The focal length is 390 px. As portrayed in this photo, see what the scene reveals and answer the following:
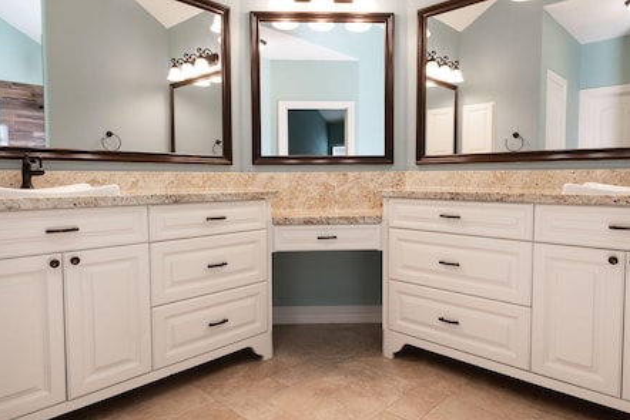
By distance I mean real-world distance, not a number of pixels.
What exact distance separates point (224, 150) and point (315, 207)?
656mm

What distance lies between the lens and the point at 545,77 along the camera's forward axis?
1.89 metres

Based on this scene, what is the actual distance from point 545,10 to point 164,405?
255 centimetres

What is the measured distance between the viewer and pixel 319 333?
7.80ft

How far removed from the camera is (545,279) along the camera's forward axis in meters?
1.48

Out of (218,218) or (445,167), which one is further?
(445,167)

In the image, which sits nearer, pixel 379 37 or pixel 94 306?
pixel 94 306

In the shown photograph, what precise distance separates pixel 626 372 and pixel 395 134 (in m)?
1.64

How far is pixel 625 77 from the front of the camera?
64.5 inches

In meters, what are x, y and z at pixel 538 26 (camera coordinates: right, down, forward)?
(1.16, -0.95, 1.90)

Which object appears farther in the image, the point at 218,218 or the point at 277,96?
the point at 277,96

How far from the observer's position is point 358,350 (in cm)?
212

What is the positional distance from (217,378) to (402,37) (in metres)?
2.19

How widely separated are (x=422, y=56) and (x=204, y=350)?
79.8 inches

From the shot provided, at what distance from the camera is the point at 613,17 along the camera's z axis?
65.1 inches

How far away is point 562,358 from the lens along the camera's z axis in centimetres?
146

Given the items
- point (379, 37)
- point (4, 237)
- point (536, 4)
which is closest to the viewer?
point (4, 237)

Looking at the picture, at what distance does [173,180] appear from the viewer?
2.21 metres

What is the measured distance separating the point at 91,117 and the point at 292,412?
1618mm

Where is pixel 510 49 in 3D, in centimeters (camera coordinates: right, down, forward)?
(106, -87, 200)

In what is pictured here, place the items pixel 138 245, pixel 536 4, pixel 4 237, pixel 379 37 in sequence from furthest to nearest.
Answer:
pixel 379 37 → pixel 536 4 → pixel 138 245 → pixel 4 237

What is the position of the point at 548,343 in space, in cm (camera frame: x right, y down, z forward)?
(91, 52, 149)

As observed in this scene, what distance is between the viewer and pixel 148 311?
1641mm
